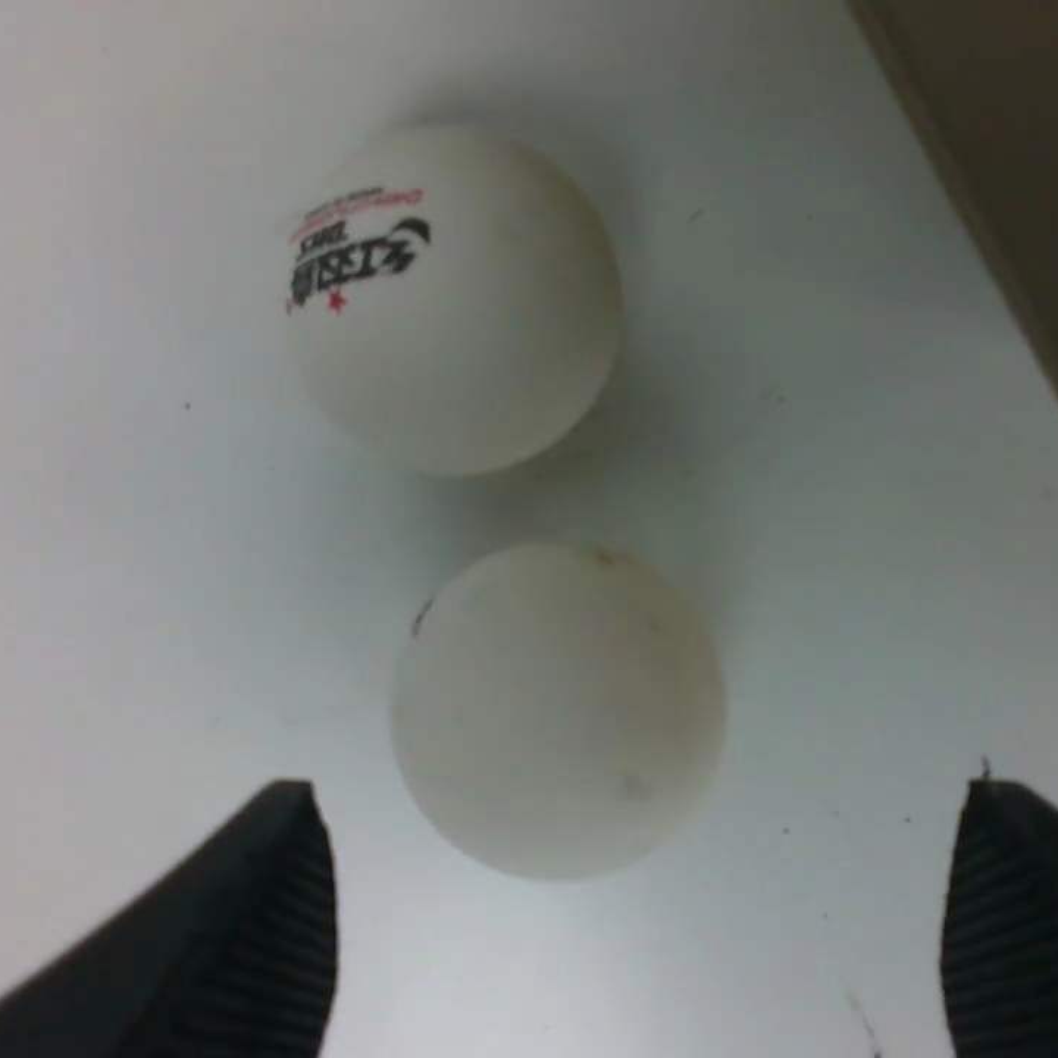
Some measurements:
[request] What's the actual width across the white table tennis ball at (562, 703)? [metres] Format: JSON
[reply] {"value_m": 0.038}
